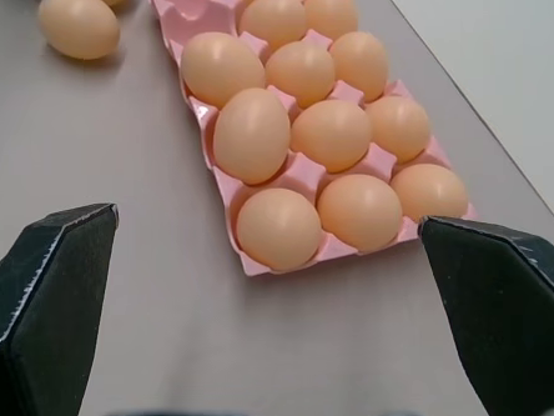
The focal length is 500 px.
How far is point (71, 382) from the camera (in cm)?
7.4
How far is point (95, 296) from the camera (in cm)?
9.0
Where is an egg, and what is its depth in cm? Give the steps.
Location: (277, 226)
Endpoints: (241, 207), (317, 248)
Size in the image = √((317 − 241)² + (248 − 207)²) = 86 px
Physical size ≈ 4.0 cm
Distance from the camera = focal length × physical size ÷ size in the image = 500 × 4.0 ÷ 86 = 23.3 cm
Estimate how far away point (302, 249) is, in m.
0.223
